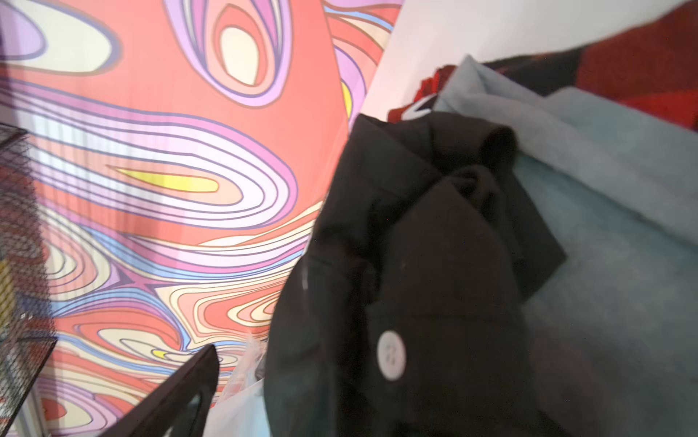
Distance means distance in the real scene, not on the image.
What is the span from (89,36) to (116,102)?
66mm

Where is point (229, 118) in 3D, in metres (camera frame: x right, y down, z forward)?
(-0.162, -0.140, 0.365)

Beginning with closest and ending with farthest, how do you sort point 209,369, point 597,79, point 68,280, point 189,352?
point 209,369 → point 597,79 → point 68,280 → point 189,352

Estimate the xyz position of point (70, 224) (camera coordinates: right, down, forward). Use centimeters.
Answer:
(-42.2, 0.9, 38.4)

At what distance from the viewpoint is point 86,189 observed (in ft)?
1.20

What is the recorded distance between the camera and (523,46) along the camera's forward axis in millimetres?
180

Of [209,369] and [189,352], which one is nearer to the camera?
[209,369]

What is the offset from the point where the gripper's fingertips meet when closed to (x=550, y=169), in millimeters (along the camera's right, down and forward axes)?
(93, -71, 12)

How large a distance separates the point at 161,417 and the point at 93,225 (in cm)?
47.6

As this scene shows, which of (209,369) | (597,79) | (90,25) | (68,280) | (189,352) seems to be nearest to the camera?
(209,369)

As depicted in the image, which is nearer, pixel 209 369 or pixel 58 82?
pixel 209 369

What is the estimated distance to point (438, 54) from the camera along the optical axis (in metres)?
0.26

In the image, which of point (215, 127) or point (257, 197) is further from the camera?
point (257, 197)

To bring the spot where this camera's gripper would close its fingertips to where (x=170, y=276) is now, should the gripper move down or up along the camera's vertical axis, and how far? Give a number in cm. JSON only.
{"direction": "down", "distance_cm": 5.6}

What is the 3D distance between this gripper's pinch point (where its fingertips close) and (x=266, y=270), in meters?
0.47

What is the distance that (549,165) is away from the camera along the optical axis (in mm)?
106

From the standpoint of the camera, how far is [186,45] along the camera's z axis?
1.016 feet

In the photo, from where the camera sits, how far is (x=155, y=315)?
1.712ft

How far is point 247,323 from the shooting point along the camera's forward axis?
60.8cm

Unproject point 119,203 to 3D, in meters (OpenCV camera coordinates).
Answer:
(-0.345, -0.023, 0.385)

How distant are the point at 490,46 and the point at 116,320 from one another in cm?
73.2

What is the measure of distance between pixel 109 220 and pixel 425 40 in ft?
1.72

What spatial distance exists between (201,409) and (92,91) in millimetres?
405

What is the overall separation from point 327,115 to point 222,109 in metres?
0.16

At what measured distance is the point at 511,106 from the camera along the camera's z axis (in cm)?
11.7

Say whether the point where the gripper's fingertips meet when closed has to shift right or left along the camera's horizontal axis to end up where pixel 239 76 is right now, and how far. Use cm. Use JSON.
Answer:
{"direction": "left", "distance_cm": 13.9}

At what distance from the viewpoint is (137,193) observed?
0.39 meters
